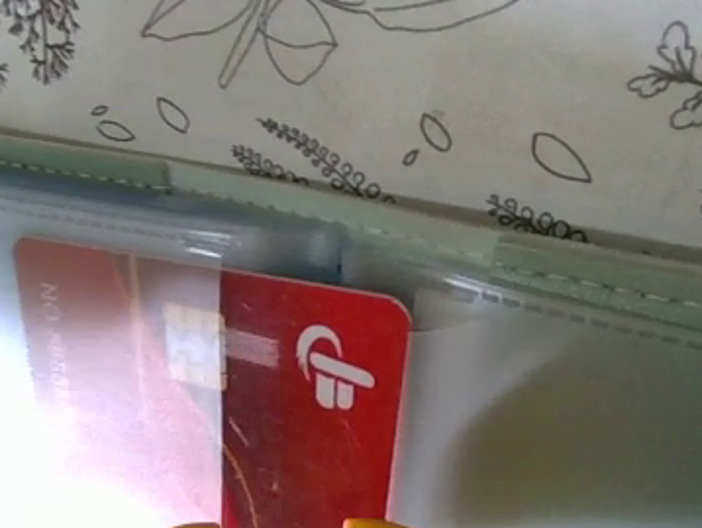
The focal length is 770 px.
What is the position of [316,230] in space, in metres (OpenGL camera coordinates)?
(-0.004, 0.004, -0.089)

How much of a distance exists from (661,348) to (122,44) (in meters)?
0.07

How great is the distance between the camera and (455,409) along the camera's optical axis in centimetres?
8.8

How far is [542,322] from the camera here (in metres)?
0.08

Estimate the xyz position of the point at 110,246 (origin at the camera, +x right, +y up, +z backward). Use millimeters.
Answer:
(-30, 2, -93)

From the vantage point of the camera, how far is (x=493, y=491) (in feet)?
0.29

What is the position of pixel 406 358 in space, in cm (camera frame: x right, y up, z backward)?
(0.6, -1.0, -8.5)

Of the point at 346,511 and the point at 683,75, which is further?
the point at 346,511

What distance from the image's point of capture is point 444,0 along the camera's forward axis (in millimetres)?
79

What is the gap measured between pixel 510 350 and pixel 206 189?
0.04 meters

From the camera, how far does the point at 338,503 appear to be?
0.09 m

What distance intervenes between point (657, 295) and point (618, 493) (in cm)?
2.3

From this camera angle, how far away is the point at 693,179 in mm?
76

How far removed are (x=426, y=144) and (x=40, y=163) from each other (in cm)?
5.6

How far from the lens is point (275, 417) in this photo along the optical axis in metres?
0.09

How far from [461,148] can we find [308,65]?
0.02m

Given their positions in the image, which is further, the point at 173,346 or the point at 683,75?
the point at 173,346

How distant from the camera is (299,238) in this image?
88 mm

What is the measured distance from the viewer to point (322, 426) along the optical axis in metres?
0.09

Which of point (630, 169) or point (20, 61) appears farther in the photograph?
point (20, 61)
